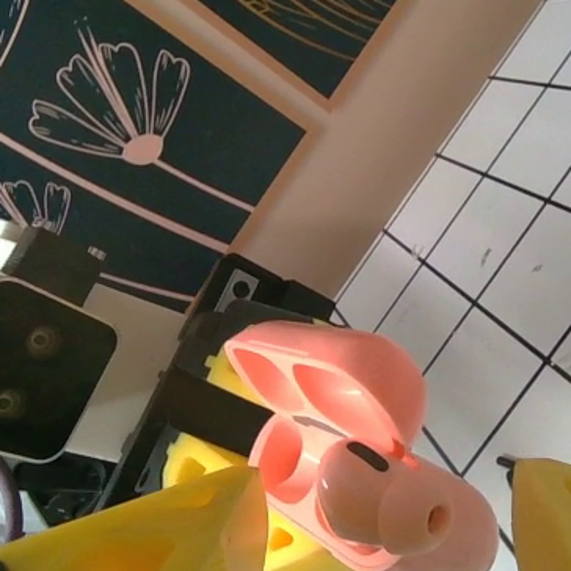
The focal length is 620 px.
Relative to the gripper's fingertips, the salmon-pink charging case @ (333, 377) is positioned 9 mm to the left, 5 mm up and 22 mm forward.
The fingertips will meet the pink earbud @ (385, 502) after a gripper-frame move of 0 mm to the left, 3 mm down and 1 mm forward.
